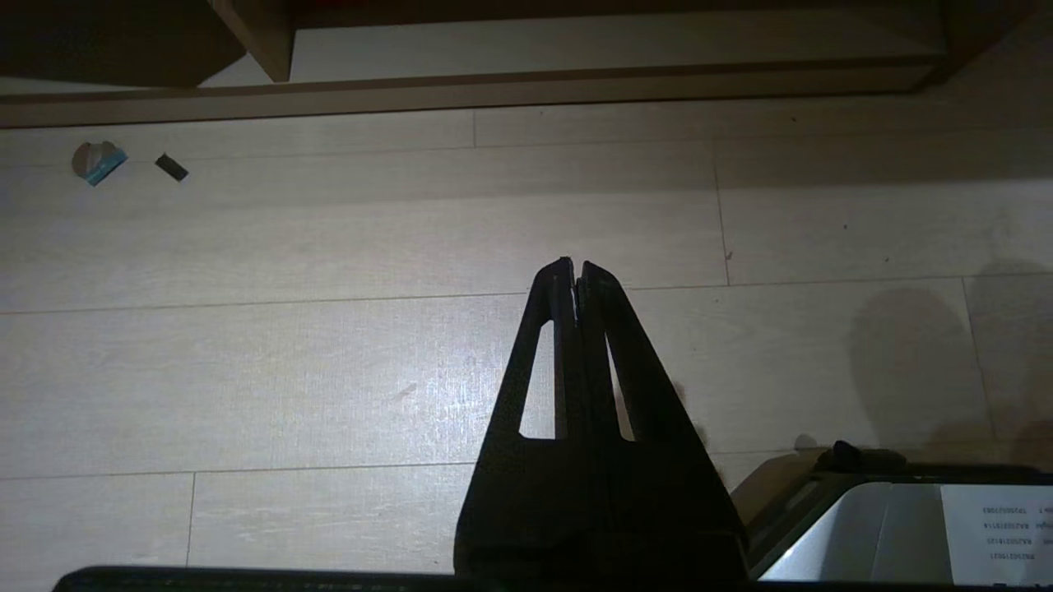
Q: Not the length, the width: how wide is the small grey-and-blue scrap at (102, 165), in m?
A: Around 0.062 metres
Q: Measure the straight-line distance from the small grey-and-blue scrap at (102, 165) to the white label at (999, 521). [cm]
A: Around 99.3 centimetres
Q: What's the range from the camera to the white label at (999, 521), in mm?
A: Around 362 millimetres
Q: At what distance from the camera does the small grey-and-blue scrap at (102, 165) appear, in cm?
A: Around 69.2 centimetres
